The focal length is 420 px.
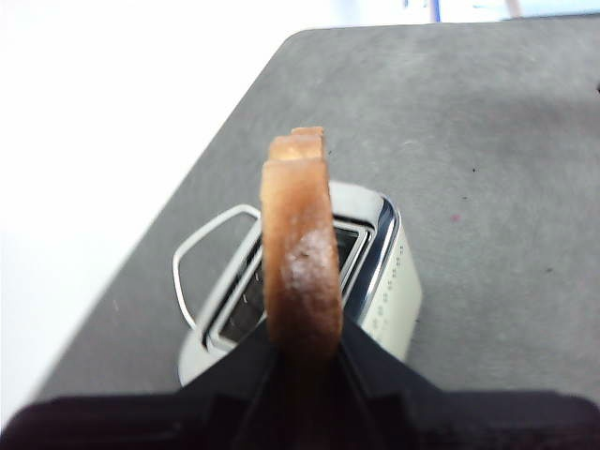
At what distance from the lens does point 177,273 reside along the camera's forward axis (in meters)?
0.702

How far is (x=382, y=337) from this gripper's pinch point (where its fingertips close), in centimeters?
29.3

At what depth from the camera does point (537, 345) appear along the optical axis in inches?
18.10

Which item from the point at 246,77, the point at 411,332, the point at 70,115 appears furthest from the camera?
the point at 246,77

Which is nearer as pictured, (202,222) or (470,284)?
(470,284)

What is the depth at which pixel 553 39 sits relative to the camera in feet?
2.390

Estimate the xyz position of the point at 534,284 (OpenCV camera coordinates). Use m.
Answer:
(0.265, 0.069, 0.499)

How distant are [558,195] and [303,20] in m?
0.774

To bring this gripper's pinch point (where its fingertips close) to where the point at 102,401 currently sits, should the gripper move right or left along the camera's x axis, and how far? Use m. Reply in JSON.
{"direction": "left", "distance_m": 0.027}

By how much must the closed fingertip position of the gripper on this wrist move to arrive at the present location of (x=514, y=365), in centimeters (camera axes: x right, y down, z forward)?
(22.1, 12.2, 32.4)

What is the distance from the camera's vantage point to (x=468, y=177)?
618mm

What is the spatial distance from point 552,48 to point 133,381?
2.780ft

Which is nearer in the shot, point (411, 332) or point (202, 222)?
point (411, 332)

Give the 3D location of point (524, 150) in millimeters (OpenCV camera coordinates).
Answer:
(312, -108, 614)

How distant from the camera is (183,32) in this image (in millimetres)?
788

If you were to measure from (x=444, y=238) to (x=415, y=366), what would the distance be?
6.95 inches

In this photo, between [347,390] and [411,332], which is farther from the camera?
[411,332]

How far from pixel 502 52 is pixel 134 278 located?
2.471 feet

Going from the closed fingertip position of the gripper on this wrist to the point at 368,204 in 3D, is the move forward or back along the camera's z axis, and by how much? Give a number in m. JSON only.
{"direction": "forward", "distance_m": 0.285}

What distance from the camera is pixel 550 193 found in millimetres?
561

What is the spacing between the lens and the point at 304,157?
0.335 feet

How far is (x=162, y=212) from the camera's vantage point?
2.635 feet

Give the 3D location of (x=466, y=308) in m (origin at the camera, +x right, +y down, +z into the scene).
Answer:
(0.190, 0.100, 0.509)

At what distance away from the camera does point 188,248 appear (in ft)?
2.377

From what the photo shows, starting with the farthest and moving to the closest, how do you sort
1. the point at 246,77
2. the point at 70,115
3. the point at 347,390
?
the point at 246,77 > the point at 70,115 > the point at 347,390

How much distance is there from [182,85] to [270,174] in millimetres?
787

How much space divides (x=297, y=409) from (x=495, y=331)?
0.449 meters
